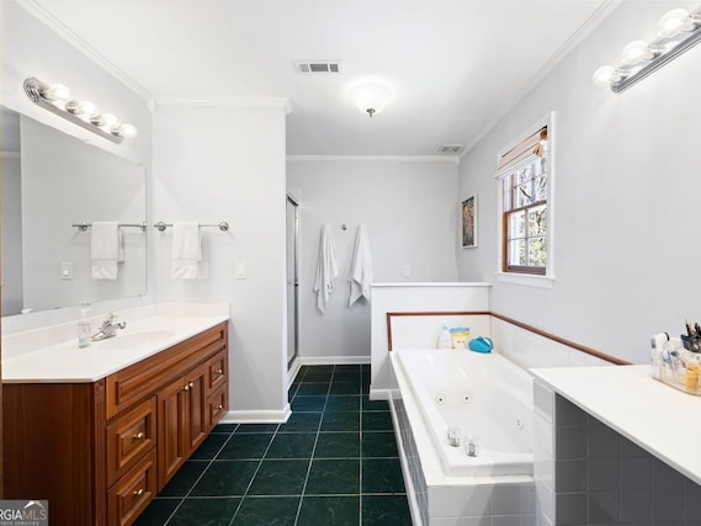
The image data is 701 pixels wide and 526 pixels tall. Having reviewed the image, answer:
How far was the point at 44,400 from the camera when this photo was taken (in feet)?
4.07

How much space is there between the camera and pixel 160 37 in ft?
5.70

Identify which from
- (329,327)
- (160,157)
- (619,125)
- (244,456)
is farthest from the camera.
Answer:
(329,327)

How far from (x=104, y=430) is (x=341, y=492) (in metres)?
1.16

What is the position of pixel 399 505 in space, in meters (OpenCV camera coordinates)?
(0.26, 1.23, 1.58)

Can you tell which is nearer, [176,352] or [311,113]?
[176,352]

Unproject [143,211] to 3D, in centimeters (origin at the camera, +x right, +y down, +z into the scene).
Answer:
(-147, -37, 231)

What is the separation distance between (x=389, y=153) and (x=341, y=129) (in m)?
0.83

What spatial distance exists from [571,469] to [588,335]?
87 centimetres

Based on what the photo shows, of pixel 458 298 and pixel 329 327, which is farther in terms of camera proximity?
pixel 329 327

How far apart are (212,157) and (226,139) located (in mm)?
165

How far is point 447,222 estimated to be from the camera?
364 centimetres

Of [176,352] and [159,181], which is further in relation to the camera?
[159,181]

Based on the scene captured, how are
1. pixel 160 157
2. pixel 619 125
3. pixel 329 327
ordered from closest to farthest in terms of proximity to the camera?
pixel 619 125
pixel 160 157
pixel 329 327

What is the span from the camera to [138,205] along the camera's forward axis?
227 centimetres

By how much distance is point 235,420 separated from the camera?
244 centimetres

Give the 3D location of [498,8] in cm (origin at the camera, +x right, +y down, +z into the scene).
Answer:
(70, -120, 144)

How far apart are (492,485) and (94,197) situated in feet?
8.22

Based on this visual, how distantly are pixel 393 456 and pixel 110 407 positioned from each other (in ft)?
5.06

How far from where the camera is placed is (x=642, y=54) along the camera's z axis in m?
1.11

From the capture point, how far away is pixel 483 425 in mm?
2016

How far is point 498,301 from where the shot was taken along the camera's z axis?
8.35 feet

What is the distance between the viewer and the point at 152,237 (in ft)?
7.85
